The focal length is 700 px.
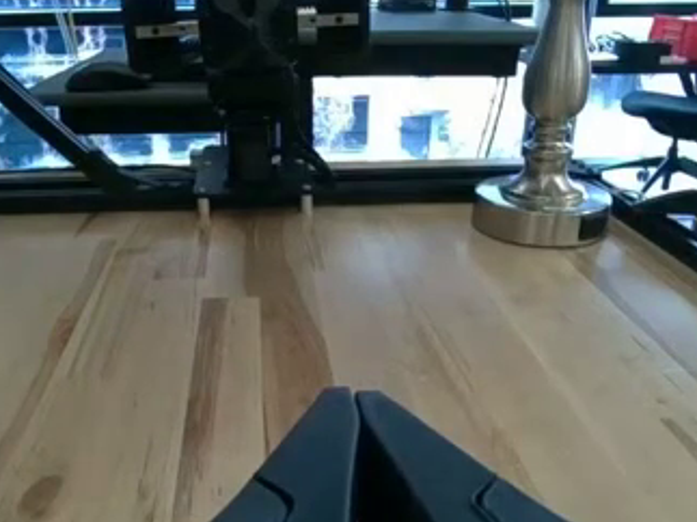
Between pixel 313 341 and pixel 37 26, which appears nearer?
pixel 313 341

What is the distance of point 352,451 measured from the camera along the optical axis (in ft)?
0.268

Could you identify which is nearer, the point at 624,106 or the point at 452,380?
the point at 452,380

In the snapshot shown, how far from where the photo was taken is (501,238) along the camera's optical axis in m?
0.654

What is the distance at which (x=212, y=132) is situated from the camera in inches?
38.93

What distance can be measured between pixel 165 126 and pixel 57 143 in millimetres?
304

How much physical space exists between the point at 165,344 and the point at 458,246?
0.947 feet

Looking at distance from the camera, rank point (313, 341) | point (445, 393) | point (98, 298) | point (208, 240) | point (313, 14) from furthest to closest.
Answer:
point (208, 240) → point (313, 14) → point (98, 298) → point (313, 341) → point (445, 393)

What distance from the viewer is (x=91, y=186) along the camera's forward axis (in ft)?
2.377

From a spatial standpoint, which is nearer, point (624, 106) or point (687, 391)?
point (687, 391)

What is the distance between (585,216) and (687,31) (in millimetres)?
2193

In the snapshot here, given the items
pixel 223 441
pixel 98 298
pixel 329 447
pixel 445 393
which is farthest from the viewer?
pixel 98 298

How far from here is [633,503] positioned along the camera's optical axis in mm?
333

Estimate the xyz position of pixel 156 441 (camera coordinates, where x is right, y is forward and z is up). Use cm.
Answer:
(-10.2, 36.1, -9.6)

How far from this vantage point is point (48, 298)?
0.519 meters

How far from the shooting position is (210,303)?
0.519m

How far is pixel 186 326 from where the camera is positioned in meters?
0.482

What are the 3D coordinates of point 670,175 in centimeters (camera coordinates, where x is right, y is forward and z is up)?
(152.2, 347.4, 40.0)

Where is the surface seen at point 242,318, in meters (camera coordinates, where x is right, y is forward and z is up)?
(-0.076, 0.498, -0.041)

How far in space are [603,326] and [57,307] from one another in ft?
1.290

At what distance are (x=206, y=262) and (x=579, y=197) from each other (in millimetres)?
344

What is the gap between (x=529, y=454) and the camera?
14.37 inches

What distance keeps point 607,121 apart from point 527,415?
129.75 inches
